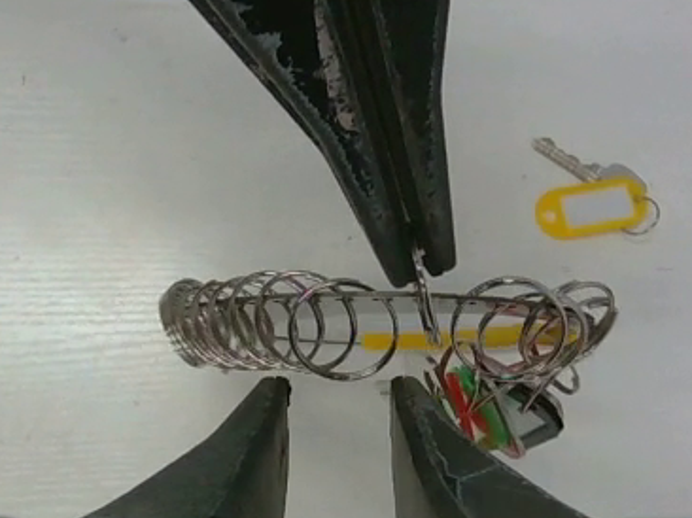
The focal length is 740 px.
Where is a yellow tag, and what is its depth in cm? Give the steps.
Position in the image: (611, 205)
Edges: (538, 218), (646, 199)
Span in the image = √((646 - 538)² + (218 - 199)²) = 110 px
Physical span ≈ 4.8 cm
Distance = focal length × physical span / span in the image = 740 × 4.8 / 110 = 32.3 cm
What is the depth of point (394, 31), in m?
0.097
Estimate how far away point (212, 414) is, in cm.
27.6
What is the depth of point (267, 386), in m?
0.134
